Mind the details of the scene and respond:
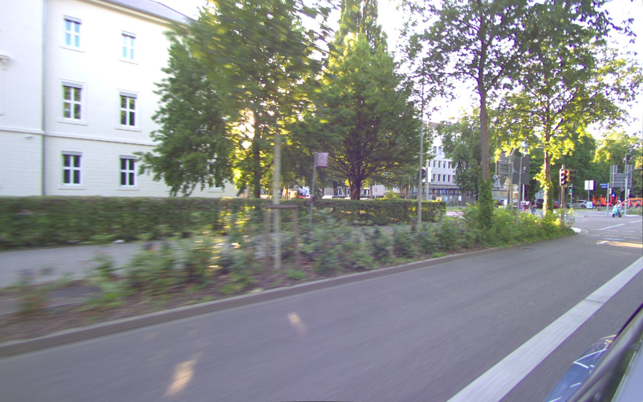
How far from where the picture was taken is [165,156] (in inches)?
553

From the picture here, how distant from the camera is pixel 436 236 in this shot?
9385 millimetres

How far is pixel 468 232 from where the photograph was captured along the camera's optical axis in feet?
31.9

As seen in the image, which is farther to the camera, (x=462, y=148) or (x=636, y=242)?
(x=462, y=148)

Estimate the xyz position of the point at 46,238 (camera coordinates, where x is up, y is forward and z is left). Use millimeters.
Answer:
(-1045, 8776, 7160)

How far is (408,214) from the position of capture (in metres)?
17.6

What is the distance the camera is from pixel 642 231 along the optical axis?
1533 centimetres

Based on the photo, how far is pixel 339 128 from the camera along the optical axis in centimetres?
1537

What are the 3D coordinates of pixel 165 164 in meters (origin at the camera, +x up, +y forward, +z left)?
(1.43, 15.16, 6.91)

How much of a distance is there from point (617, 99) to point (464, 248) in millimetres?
11489

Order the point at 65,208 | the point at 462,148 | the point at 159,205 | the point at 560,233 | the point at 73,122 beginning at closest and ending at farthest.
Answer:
the point at 65,208 < the point at 159,205 < the point at 560,233 < the point at 73,122 < the point at 462,148

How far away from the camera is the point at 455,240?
10.4 m

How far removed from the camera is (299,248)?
301 inches

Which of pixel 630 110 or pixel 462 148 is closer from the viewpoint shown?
pixel 630 110

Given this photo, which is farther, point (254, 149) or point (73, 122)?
point (73, 122)

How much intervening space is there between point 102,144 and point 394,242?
833 inches

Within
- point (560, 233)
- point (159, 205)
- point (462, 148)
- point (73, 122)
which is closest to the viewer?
point (159, 205)

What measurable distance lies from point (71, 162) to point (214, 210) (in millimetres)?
21211

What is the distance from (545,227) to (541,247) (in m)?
3.31

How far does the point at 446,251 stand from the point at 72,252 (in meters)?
9.06

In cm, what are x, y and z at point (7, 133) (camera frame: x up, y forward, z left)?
(339, 1847, 1722)

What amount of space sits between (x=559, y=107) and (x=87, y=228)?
17302mm

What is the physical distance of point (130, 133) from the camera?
22468 millimetres
